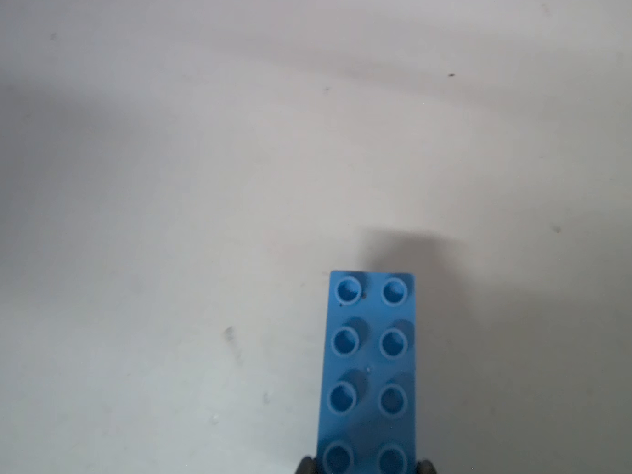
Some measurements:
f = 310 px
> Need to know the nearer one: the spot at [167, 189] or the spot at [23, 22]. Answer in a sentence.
It's the spot at [167, 189].
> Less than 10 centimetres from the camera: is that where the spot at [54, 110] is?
No.
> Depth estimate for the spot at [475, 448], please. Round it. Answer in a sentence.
That's 11 centimetres.
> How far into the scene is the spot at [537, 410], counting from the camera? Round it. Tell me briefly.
About 11 centimetres from the camera.
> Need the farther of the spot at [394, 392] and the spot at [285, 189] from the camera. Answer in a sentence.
The spot at [285, 189] is farther.
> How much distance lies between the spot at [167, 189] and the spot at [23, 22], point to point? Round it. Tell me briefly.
Estimated: 13 centimetres.
